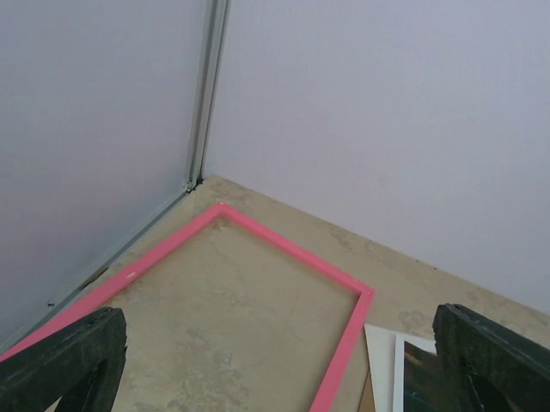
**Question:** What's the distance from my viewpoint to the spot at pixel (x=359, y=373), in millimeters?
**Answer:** 464mm.

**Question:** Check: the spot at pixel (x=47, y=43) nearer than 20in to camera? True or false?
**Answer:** True.

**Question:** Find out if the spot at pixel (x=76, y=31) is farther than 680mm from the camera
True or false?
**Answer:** False.

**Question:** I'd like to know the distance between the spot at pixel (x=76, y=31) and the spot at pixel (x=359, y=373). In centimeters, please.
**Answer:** 53.7cm.

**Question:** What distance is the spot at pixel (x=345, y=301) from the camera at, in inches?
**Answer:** 22.1in.

